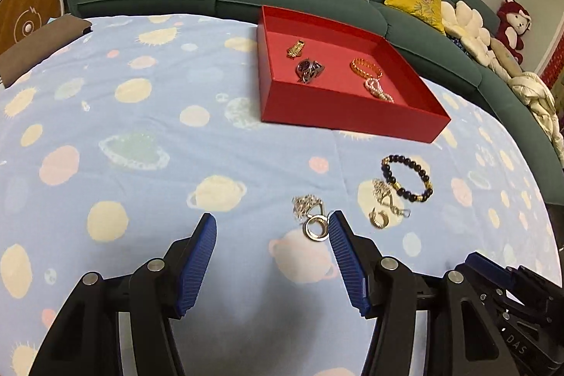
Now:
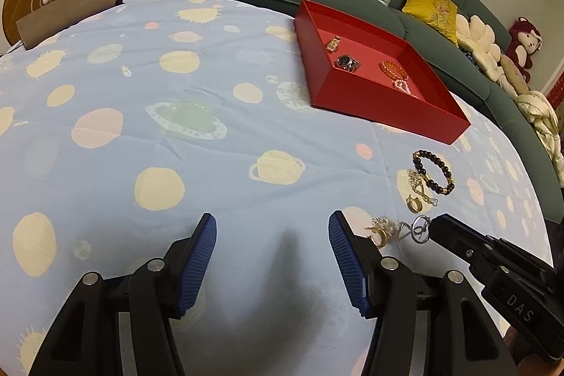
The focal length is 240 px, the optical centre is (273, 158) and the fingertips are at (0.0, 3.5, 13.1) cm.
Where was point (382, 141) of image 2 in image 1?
[343, 151]
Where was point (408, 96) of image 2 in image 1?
[373, 99]
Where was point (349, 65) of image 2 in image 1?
[310, 70]
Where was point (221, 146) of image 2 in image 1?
[162, 176]
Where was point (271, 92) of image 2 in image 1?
[219, 111]
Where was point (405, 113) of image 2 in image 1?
[369, 117]
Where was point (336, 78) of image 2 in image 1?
[282, 91]
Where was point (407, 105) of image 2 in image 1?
[369, 109]
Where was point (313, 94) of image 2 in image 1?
[262, 108]
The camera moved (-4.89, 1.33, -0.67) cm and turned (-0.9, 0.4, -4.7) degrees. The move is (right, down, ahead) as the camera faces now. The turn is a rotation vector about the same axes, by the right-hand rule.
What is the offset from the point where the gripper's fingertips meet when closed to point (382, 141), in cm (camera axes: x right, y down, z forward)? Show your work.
In image 1: (343, 151)
Lens distortion: too large to triangulate
Estimated depth ≈ 24.0 cm
Right of the camera ≈ 11.8 cm
Down from the camera ≈ -1.9 cm
Offset = (right, down, depth) - fingertips = (11.8, -1.9, 24.0) - (0.0, 3.5, 13.1) = (11.8, -5.4, 10.9) cm
If I closed now, would that point be between the fingertips? no
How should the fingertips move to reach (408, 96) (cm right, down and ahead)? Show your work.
In image 1: (373, 99)
Lens distortion: too large to triangulate
Estimated depth ≈ 22.1 cm
Right of the camera ≈ 14.4 cm
Down from the camera ≈ -6.7 cm
Offset = (right, down, depth) - fingertips = (14.4, -6.7, 22.1) - (0.0, 3.5, 13.1) = (14.4, -10.2, 9.0) cm
If I closed now, would that point be between the fingertips? no
